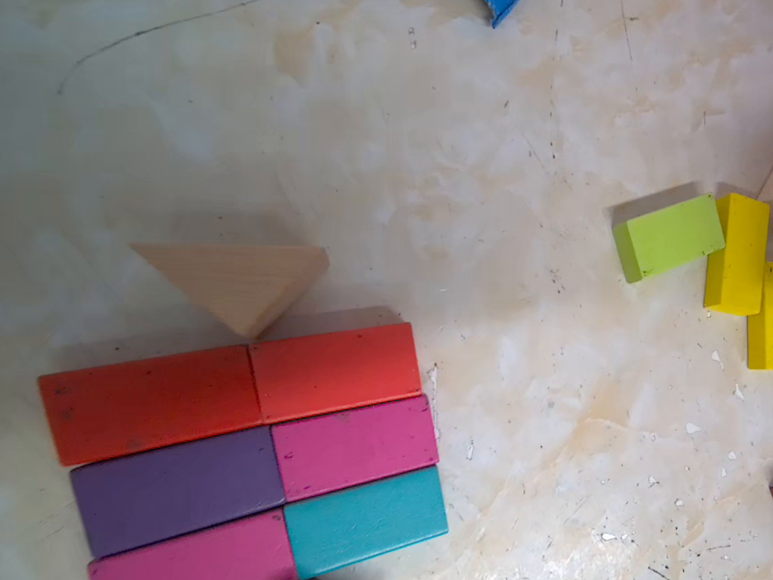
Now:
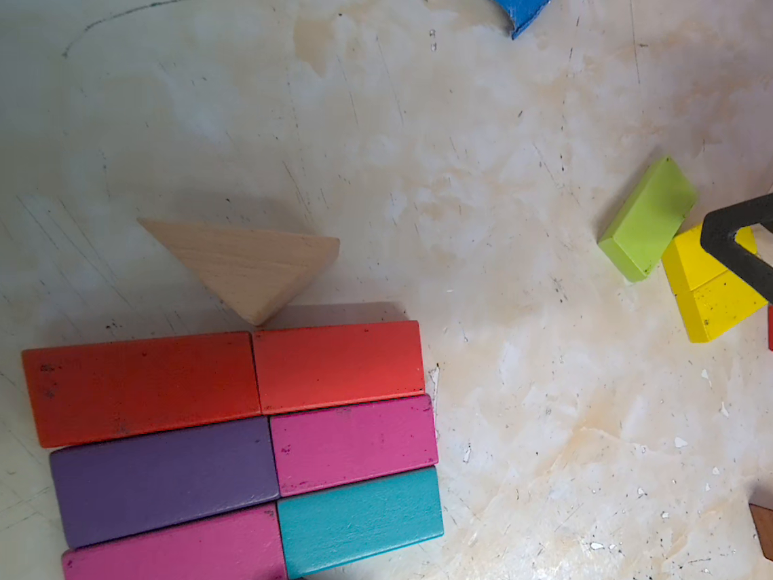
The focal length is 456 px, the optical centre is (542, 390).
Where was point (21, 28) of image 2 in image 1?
[17, 71]
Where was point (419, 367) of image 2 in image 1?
[415, 369]
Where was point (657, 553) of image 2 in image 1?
[672, 542]
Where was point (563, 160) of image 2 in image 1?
[554, 147]
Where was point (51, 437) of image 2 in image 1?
[70, 455]
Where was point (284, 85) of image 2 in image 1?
[267, 100]
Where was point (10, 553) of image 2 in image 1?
[45, 563]
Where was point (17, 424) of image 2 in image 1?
[42, 445]
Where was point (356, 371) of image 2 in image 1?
[352, 377]
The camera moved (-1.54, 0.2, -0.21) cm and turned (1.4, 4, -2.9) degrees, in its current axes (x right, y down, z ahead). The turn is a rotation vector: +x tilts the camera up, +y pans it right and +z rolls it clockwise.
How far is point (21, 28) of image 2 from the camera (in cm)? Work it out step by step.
Same point in image 1: (17, 71)
Lens distortion: small, but non-square pixels can throw off triangulation
Depth by eye ≈ 14.4 cm
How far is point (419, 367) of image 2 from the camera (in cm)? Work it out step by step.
Same point in image 1: (415, 369)
Lens distortion: small
Corrected for the turn = (415, 369) rotated by (-1.4, -4, 2.9) degrees = (381, 372)
Disparity in x = 381 - 419 = -38 px
Pixels from centre = 381 - 542 = -161 px
Depth = (focal length * move right - pixels from centre * move ahead) / disparity = (456 * (-1.54) - (-161) * (-0.21)) / (-38) = (-702.24 - 33.81) / (-38) = -736.05 / (-38) = 19.4 cm
